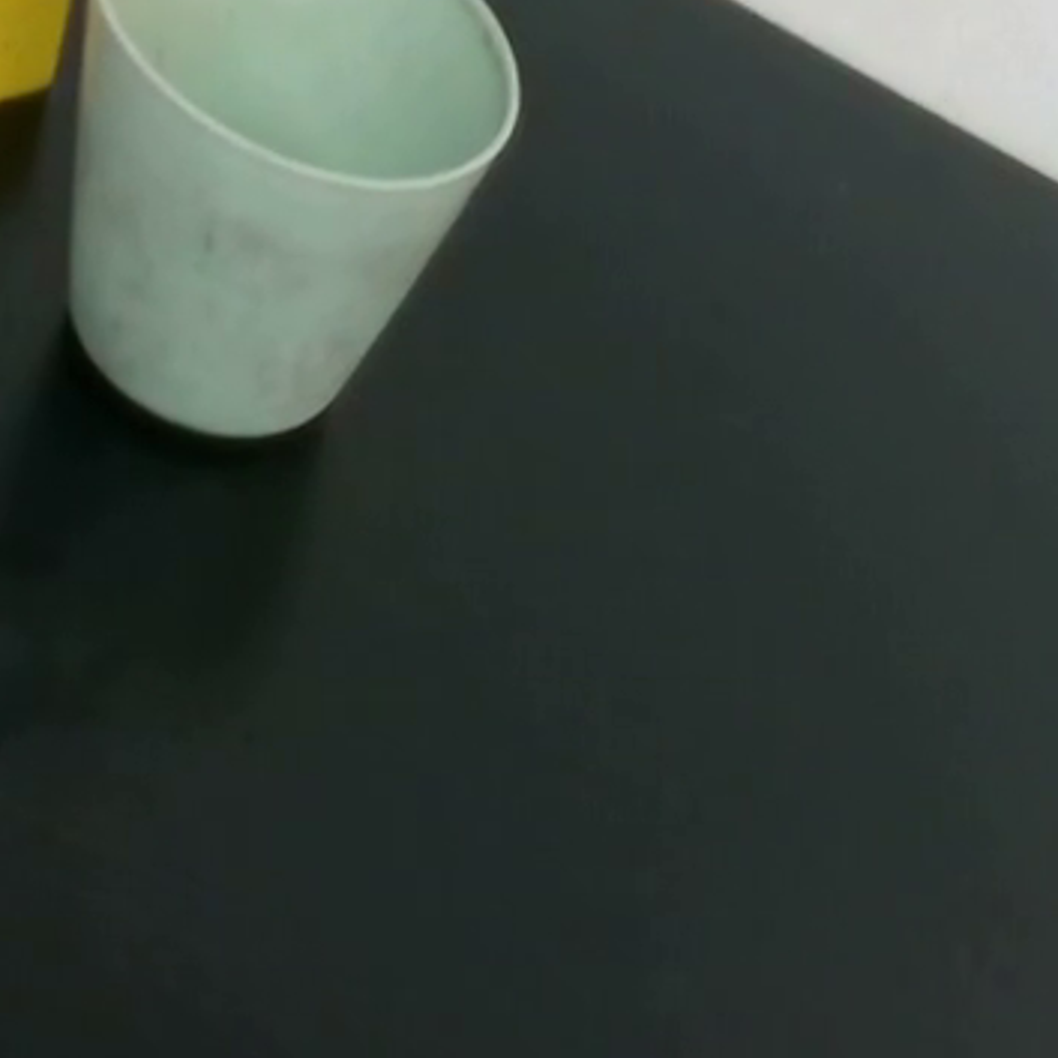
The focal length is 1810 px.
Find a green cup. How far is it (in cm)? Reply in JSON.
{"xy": [280, 184], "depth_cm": 31.7}
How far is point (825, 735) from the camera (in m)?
0.416
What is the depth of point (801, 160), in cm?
53.9
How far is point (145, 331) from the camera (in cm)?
36.1
